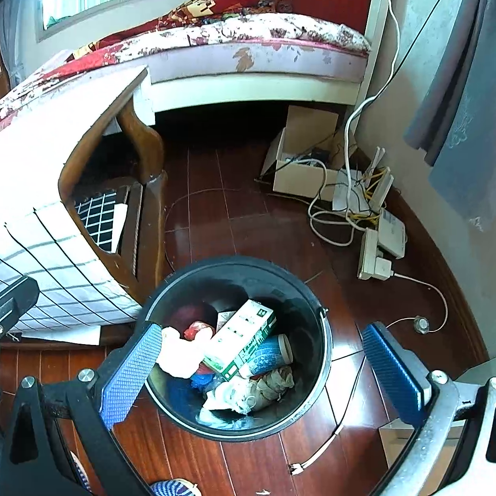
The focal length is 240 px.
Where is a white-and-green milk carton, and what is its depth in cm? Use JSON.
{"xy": [243, 337], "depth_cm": 34.1}
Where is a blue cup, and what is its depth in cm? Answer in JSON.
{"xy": [268, 354], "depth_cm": 36.3}
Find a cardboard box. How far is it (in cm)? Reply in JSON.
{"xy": [298, 167], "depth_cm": 68.3}
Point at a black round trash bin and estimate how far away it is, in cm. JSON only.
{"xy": [314, 310], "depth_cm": 29.5}
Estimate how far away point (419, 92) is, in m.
0.482
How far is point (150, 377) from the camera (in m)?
0.235
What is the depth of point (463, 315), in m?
0.486
